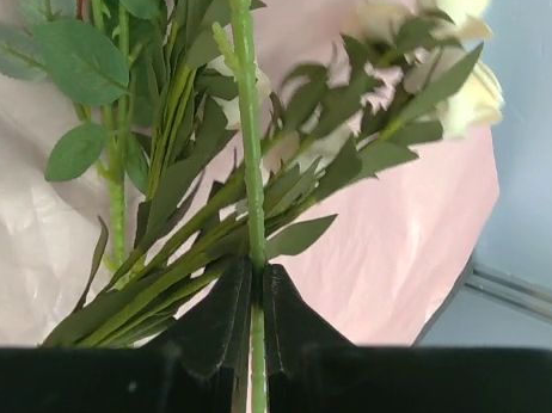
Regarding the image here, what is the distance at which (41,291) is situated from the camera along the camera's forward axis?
22.0cm

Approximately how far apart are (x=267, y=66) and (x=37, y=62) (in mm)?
136

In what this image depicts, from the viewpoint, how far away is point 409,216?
1.459 ft

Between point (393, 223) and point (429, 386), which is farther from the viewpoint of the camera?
point (393, 223)

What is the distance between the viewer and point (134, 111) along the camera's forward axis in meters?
0.211

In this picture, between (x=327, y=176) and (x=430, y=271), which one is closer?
(x=327, y=176)

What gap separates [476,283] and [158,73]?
0.556 meters

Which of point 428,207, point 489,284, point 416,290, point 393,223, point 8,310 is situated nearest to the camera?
point 8,310

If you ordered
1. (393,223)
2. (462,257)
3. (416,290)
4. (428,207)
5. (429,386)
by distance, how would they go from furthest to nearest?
(462,257), (416,290), (428,207), (393,223), (429,386)

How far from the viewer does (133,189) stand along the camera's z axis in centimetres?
23.2

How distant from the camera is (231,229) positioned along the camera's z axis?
166 millimetres

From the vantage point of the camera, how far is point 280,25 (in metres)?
0.279

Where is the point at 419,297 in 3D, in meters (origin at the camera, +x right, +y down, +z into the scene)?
(0.154, 0.098, 0.503)

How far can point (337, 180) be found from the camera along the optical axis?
190 millimetres

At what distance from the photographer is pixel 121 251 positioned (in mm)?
235

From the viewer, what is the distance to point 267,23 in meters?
0.272

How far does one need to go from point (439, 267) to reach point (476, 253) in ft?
0.485

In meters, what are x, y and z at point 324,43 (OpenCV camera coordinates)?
(0.032, -0.107, 0.309)

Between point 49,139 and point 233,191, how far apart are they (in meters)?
0.095

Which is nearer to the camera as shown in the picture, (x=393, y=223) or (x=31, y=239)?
(x=31, y=239)

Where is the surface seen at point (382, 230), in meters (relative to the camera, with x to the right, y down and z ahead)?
(0.096, 0.022, 0.422)

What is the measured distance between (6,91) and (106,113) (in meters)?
0.040

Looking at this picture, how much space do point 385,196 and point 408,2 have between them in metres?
0.155
